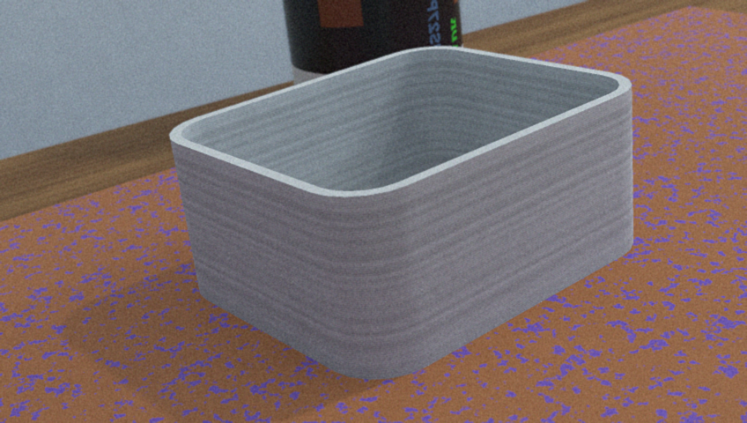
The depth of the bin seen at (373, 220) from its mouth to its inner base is 0.038 m.
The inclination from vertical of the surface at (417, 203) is 0°.
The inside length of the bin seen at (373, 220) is 0.087 m.
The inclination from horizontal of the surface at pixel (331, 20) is 90°.
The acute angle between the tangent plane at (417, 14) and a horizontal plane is 90°.
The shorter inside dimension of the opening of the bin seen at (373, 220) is 0.073 m.
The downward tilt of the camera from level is 23°.
